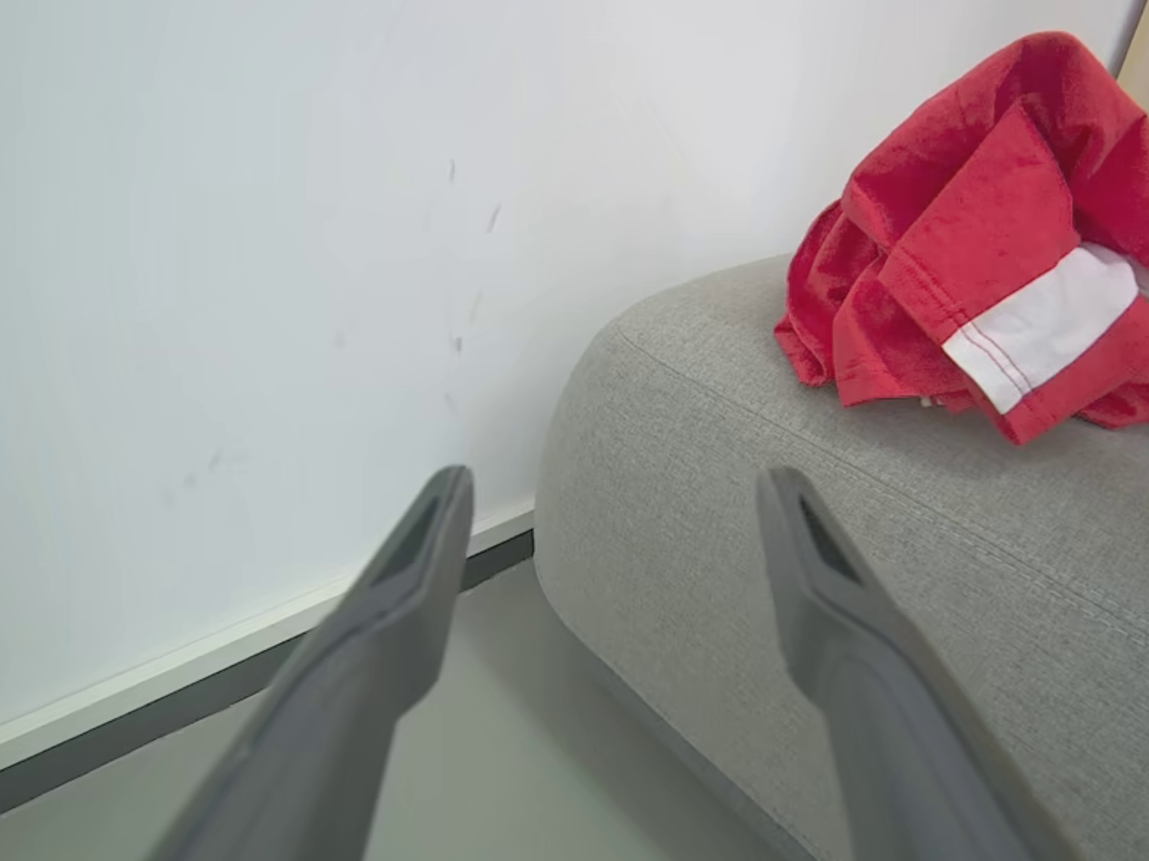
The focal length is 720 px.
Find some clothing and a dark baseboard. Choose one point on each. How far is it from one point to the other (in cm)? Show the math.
Clothing: pixel (991, 255), depth ≈ 31.6 cm
Dark baseboard: pixel (108, 730), depth ≈ 49.1 cm
Difference across the image ≈ 59.0 cm
Depth difference = 49.1 − 31.6 = 17.5 cm
Total distance = √(difference across the image² + depth difference²) = √(59.0² + 17.5²) = 61.5 cm
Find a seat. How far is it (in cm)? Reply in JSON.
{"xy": [1140, 611], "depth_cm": 28.7}
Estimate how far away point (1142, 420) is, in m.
0.346
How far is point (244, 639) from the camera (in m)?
0.537
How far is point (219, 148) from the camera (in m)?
0.382
